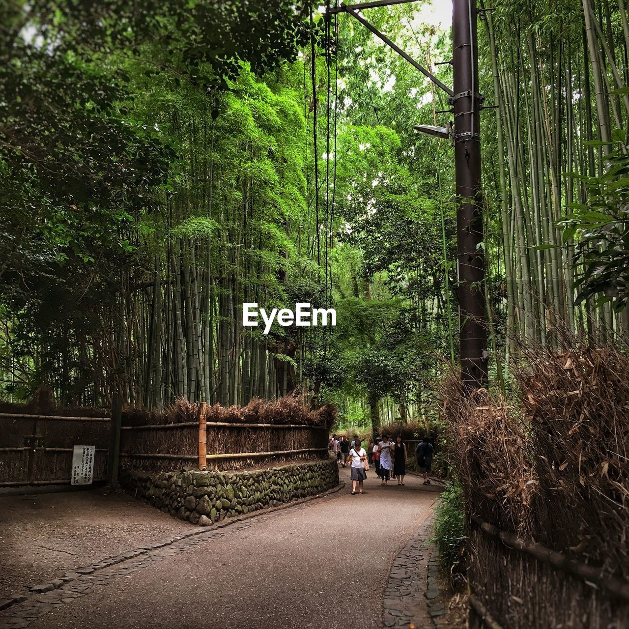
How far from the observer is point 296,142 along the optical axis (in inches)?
359

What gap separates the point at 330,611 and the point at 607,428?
2.30 meters

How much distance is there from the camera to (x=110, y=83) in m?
2.51

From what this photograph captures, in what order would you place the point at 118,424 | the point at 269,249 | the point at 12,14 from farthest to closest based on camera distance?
the point at 269,249
the point at 118,424
the point at 12,14

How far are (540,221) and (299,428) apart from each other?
277 inches

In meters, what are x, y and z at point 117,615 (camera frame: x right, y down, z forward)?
(-1.26, 1.93, 3.52)

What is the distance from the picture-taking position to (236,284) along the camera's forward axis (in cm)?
962

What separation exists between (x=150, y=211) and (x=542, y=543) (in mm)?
4755

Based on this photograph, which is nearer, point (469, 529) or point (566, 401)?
point (566, 401)

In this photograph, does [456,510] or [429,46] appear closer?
[456,510]

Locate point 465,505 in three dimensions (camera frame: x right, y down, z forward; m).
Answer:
(0.94, 1.20, 3.44)

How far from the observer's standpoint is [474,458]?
10.3 feet

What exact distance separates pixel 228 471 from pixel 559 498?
5998mm

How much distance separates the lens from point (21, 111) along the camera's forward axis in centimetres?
230

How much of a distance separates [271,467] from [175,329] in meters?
2.78

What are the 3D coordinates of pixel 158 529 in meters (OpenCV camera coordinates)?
(-1.81, 2.50, 6.39)

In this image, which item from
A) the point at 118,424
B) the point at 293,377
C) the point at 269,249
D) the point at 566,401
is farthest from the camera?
the point at 293,377

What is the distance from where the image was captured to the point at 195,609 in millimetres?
3607

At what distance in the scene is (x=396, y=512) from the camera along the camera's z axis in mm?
8164

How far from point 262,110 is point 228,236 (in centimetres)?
250

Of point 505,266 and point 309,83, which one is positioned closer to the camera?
point 505,266

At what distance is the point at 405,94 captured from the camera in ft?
41.8

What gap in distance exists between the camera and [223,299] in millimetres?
9656
